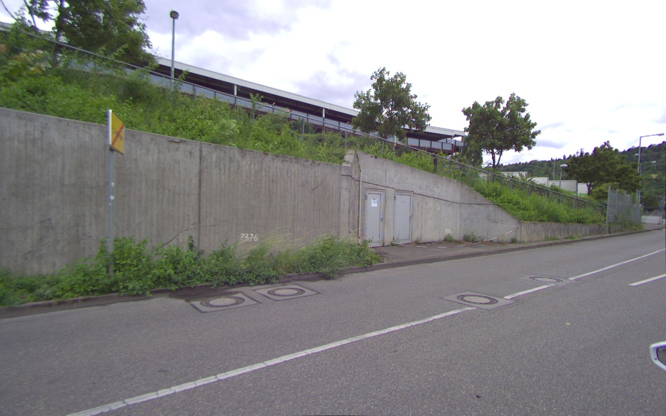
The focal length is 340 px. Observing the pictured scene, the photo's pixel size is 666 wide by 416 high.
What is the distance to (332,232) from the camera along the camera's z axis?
1004 centimetres

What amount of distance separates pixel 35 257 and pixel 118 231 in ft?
4.34

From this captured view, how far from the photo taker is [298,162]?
9.27 metres

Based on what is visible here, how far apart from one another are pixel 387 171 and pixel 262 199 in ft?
18.6

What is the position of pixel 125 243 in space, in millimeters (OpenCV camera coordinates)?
(-3980, 595, 6452)

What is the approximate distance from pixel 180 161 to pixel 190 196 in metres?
0.78

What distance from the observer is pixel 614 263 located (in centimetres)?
1026

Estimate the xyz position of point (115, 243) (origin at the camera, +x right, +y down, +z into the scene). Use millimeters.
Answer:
(-4097, 589, 6363)

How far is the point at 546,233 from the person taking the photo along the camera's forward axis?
17.6 meters

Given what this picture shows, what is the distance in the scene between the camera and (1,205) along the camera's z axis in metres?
5.86

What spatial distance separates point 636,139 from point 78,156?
60.2m

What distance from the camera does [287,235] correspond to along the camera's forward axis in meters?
9.14

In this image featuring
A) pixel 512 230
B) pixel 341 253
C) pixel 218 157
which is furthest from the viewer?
pixel 512 230

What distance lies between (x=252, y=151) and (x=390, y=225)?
6411 millimetres

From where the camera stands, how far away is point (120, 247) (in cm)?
613

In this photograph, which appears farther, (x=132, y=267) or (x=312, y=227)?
(x=312, y=227)

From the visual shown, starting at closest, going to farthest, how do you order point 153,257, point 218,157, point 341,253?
point 153,257, point 218,157, point 341,253

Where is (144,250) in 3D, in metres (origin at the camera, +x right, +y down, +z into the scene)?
(-3.89, 0.77, 6.94)

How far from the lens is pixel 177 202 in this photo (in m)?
7.51

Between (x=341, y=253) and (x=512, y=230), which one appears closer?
(x=341, y=253)

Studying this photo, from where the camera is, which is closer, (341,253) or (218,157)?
(218,157)

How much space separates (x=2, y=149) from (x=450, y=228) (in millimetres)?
14681

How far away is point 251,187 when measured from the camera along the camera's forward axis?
334 inches
